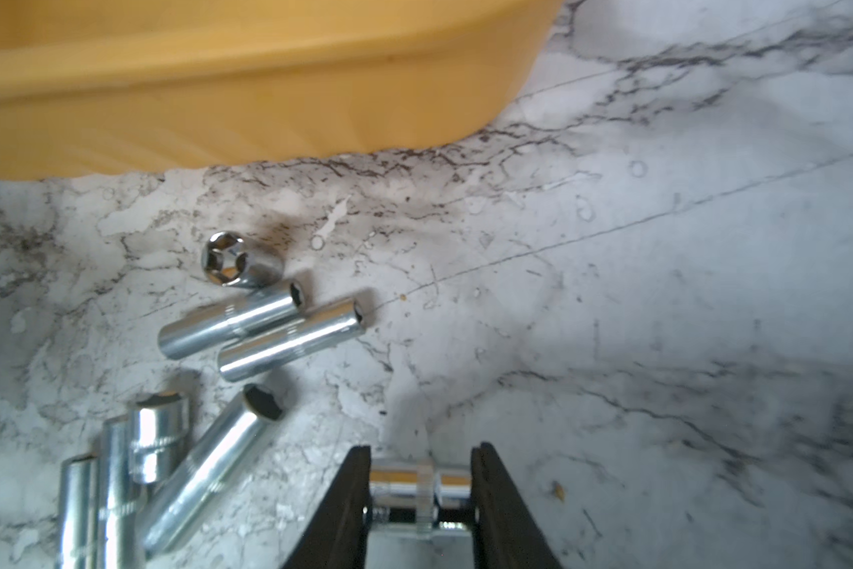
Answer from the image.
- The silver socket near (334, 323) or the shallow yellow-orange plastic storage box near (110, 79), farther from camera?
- Probably the silver socket.
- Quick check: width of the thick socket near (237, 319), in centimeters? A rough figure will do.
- My estimate is 1 centimeter.
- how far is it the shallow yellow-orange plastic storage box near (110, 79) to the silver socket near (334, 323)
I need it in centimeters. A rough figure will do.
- I get 7 centimeters.
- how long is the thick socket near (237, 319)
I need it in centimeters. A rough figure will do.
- I'd put the thick socket near (237, 319) at 5 centimeters.
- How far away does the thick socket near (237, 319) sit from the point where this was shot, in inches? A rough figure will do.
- The thick socket near (237, 319) sits about 4 inches away.
